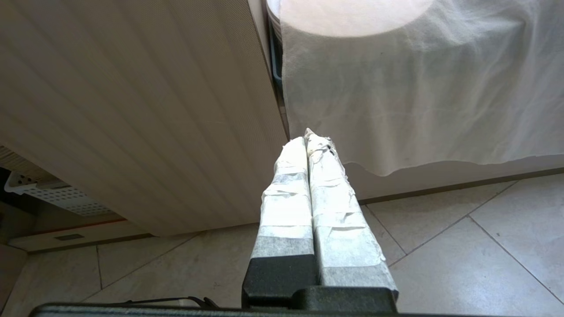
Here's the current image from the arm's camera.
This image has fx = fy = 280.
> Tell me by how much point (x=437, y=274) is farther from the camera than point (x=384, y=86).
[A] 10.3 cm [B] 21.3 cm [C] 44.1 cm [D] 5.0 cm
[B] 21.3 cm
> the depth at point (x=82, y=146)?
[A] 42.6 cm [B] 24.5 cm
[A] 42.6 cm
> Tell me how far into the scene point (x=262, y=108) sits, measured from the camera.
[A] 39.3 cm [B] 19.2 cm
[A] 39.3 cm
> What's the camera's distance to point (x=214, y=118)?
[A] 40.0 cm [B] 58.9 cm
[A] 40.0 cm
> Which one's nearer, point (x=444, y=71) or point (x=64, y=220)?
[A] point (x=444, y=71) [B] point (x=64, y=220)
[A] point (x=444, y=71)
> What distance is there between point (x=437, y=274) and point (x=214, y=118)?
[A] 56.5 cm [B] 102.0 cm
[A] 56.5 cm
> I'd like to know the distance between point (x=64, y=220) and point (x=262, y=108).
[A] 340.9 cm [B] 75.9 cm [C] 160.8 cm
[B] 75.9 cm
